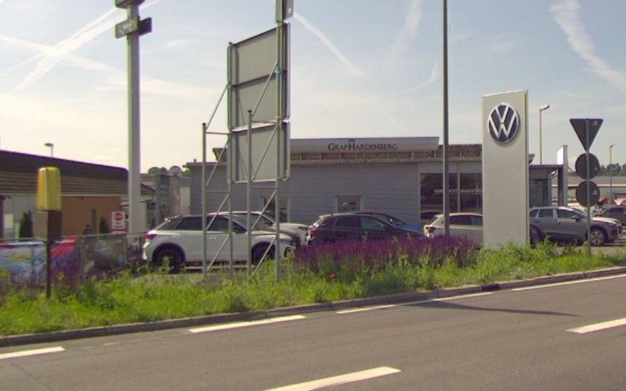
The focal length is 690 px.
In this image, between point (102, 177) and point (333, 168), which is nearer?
point (333, 168)

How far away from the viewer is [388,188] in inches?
1157

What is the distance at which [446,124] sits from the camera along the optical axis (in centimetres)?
1609

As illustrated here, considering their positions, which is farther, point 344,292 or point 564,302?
point 344,292

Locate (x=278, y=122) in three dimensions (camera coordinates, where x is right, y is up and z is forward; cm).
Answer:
(-52, 114, 1135)

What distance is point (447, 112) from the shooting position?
52.7 feet

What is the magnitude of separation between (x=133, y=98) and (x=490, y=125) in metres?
21.0

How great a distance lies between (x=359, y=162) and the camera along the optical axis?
29.4 m

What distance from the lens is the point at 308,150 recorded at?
2993 cm

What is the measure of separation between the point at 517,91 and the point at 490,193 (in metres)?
2.45

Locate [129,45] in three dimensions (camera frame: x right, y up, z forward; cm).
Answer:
(-819, 660, 3297)

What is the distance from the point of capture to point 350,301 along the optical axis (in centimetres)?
1012

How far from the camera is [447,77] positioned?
16.1 meters

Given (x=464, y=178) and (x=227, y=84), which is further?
(x=464, y=178)

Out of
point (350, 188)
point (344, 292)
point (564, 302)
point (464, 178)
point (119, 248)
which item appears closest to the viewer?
point (564, 302)

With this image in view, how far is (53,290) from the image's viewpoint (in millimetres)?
10561

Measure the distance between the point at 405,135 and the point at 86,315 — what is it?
2240cm

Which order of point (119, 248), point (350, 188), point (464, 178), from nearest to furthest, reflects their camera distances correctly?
point (119, 248)
point (350, 188)
point (464, 178)

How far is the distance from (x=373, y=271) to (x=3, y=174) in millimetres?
22601

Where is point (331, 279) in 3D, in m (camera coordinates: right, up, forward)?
(0.33, -1.32, 11.37)

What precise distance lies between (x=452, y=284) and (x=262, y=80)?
461 centimetres

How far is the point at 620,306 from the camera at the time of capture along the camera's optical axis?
9.24m

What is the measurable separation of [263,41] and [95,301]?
5.01m
